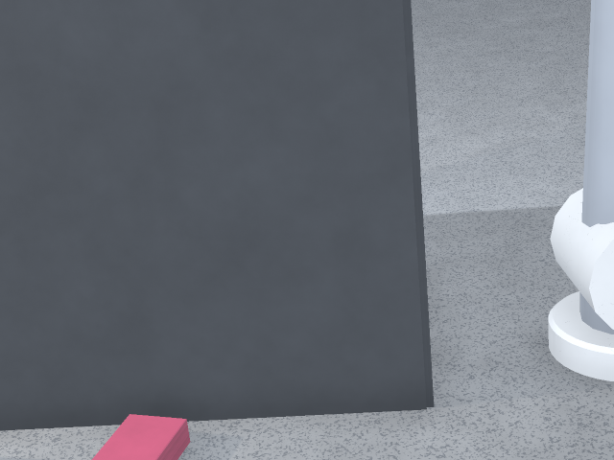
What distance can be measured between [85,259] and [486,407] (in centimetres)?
36.4

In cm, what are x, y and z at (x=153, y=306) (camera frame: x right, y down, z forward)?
(-13.0, 6.5, 89.6)

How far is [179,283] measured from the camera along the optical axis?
886 millimetres

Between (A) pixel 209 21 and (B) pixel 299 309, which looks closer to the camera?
(A) pixel 209 21

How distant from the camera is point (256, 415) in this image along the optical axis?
3.048 feet

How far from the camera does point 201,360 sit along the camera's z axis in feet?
2.993

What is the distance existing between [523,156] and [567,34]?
0.856 metres

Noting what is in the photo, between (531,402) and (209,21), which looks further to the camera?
(531,402)

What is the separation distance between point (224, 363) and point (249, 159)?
0.613 feet

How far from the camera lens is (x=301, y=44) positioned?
806 mm

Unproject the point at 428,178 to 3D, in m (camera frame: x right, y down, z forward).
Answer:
(0.171, -0.072, 1.486)

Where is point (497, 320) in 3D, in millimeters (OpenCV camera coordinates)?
(191, 91, 1061)

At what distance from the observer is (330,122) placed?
32.56 inches

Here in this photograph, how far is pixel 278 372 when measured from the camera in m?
0.912

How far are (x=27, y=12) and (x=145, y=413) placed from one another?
0.359 m

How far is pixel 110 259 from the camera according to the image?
2.893 ft

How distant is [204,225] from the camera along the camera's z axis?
34.08 inches

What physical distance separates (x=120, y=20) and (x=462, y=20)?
1.843m

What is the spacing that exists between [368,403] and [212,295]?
16.7 cm

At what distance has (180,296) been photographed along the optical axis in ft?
2.922
